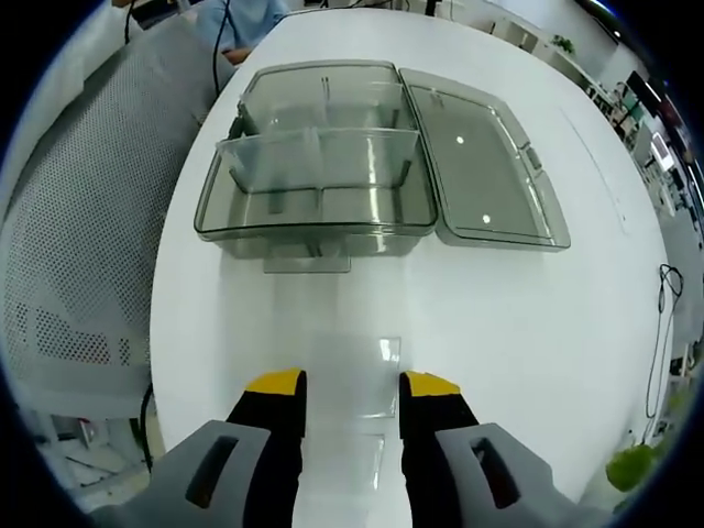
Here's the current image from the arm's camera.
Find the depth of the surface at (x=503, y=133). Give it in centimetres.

The camera is separated from the surface at (x=503, y=133) by 14.6 centimetres.

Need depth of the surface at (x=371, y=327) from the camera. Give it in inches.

The distance from the camera to the surface at (x=371, y=327) is 5.0 inches.

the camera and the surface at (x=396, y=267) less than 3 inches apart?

No

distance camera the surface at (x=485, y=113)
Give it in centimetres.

The distance from the camera to the surface at (x=485, y=113) is 15.1 centimetres.

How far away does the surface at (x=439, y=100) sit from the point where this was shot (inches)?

Measured from the camera, the surface at (x=439, y=100) is 5.8 inches away.

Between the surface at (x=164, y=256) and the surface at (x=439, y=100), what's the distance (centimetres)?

The distance from the surface at (x=164, y=256) to the surface at (x=439, y=100) is 25.5 centimetres.

